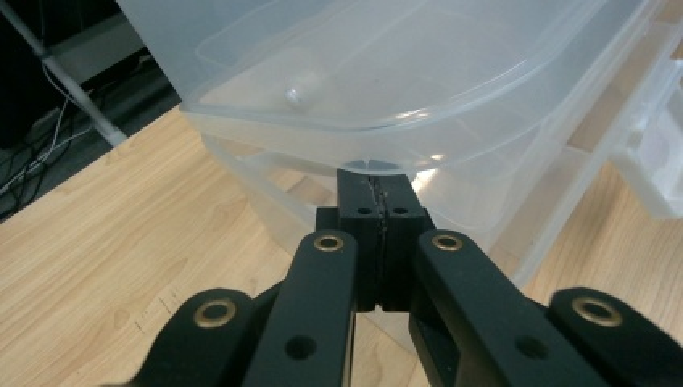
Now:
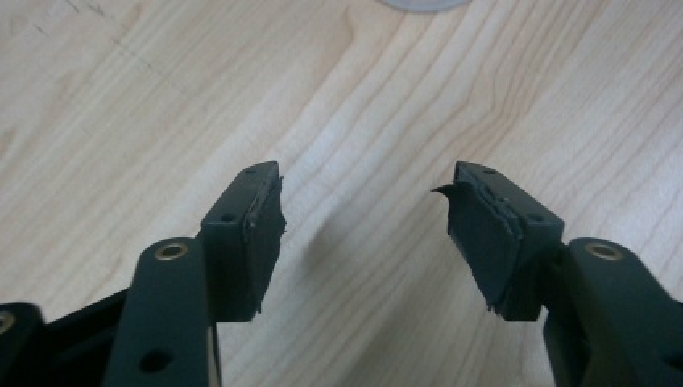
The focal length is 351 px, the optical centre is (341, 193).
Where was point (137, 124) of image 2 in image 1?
out of view
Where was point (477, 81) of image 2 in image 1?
out of view
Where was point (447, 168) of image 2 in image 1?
out of view
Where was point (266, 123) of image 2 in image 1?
out of view
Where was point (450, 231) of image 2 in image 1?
out of view
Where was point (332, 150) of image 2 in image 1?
out of view
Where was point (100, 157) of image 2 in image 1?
out of view
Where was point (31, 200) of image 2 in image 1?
out of view
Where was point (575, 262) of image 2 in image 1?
on the gripper
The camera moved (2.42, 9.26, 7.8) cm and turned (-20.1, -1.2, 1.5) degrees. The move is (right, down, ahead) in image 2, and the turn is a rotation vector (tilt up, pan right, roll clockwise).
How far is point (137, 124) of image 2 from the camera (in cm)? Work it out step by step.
Same point in image 1: out of view, so can't triangulate
Estimated depth ≈ 15.0 cm
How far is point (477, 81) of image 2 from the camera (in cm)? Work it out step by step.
Same point in image 1: out of view, so can't triangulate
Estimated depth ≈ 12.8 cm
